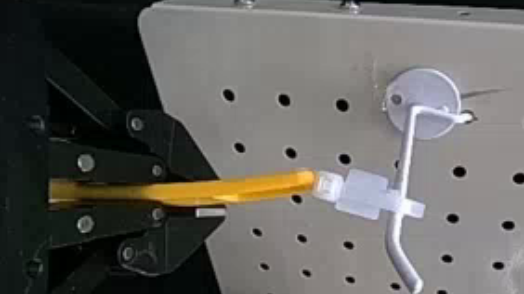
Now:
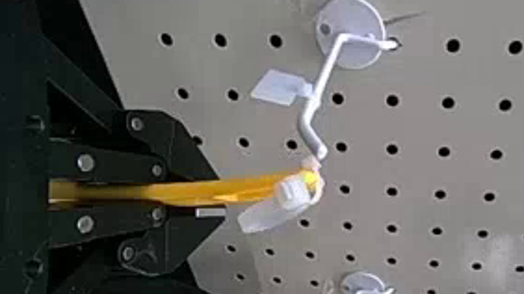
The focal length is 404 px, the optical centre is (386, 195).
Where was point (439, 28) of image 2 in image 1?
[520, 106]
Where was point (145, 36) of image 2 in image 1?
[205, 89]
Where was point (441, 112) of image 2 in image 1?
[511, 187]
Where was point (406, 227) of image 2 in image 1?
[457, 293]
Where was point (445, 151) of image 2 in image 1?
[509, 225]
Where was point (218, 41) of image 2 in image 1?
[281, 101]
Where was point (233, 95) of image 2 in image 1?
[290, 153]
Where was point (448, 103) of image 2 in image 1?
[520, 178]
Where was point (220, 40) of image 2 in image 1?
[283, 99]
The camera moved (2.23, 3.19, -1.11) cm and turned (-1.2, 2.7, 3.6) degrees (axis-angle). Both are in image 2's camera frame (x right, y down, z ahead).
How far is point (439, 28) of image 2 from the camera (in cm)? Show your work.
Match in image 1: (520, 106)
Lens distortion: small
With the camera's turn undone = (520, 106) rotated by (1.2, -2.7, -3.6) degrees = (494, 91)
Shift in y = 91 − 28 = 63 px
Pixels from centre = 91 − 195 = -104 px
Depth = (focal length × move down − pixels from centre × move ahead) / shift = (404 × 3.19 − (-104) × (-1.11)) / 63 = (1288.76 − 115.44) / 63 = 1173.32 / 63 = 18.6 cm
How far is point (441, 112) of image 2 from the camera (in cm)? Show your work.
Match in image 1: (511, 187)
Lens distortion: small
With the camera's turn undone = (511, 187) rotated by (1.2, -2.7, -3.6) degrees = (490, 172)
Shift in y = 172 − 112 = 60 px
Pixels from centre = 172 − 195 = -23 px
Depth = (focal length × move down − pixels from centre × move ahead) / shift = (404 × 3.19 − (-23) × (-1.11)) / 60 = (1288.76 − 25.53) / 60 = 1263.23 / 60 = 21.1 cm
